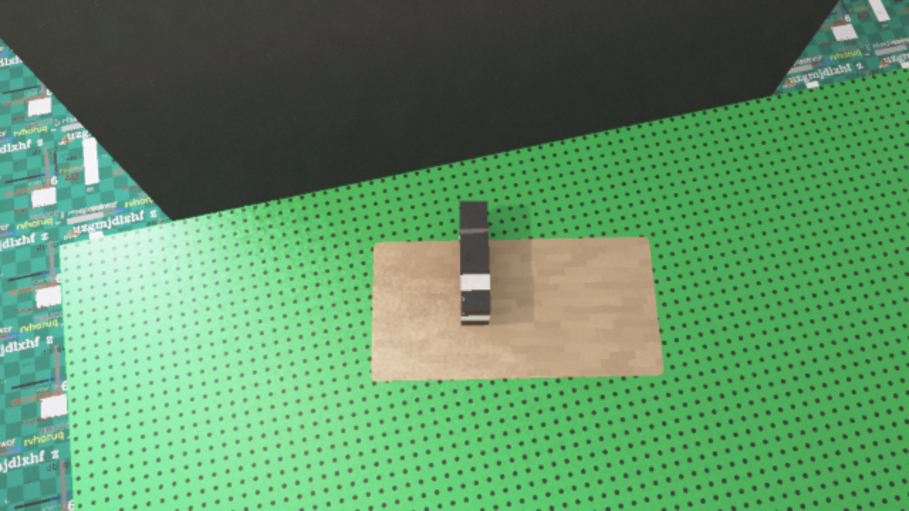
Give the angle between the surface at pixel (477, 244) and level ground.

About 0 deg

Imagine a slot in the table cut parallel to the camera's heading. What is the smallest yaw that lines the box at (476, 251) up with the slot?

About 1 deg

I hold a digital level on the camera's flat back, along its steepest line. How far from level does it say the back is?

About 20 deg

